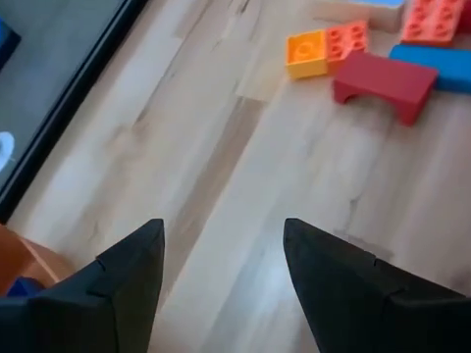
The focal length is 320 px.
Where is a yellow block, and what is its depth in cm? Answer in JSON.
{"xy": [305, 58], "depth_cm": 26.3}
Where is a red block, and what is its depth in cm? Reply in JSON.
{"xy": [394, 79], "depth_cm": 21.7}
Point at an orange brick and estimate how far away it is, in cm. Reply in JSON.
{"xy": [432, 21], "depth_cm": 23.2}
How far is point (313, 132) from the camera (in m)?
0.258
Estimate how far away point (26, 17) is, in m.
2.385
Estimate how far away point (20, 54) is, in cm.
221.2
